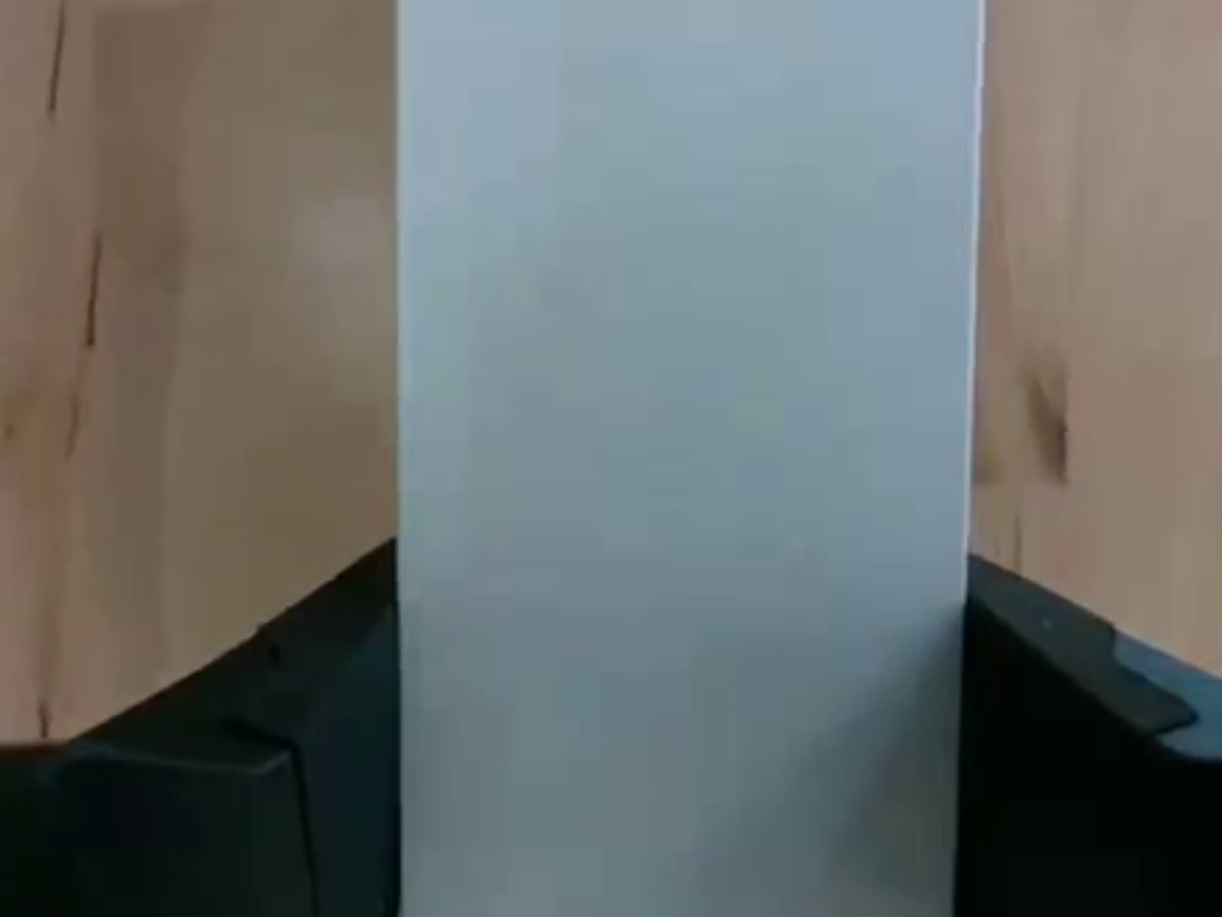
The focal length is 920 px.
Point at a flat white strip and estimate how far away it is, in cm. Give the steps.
Location: (690, 329)
Opposite edges: (399, 412), (971, 412)
Apparent size = 971 − 399 = 572 px
Real size ≈ 4.9 cm
Distance from the camera = focal length × real size ÷ apparent size = 920 × 4.9 ÷ 572 = 7.9 cm
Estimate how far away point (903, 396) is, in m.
0.078
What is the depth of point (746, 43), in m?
0.078
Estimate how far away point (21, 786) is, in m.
0.034
